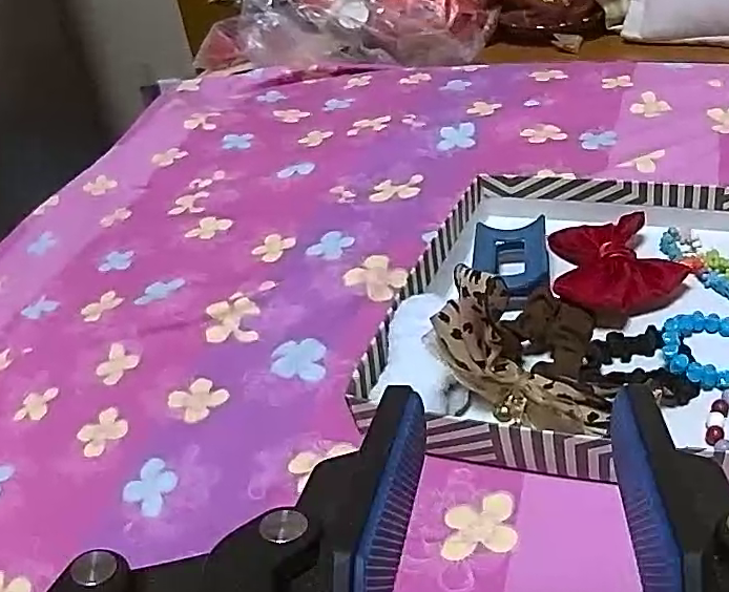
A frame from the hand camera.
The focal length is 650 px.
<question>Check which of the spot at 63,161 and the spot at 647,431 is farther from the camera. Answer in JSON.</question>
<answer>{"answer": "spot at 63,161"}</answer>
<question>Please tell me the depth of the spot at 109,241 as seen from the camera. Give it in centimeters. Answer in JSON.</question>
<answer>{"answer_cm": 60.9}</answer>
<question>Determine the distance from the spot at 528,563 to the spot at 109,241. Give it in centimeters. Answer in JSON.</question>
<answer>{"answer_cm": 50.2}</answer>
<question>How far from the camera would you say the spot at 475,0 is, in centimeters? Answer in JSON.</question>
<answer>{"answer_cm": 90.4}</answer>
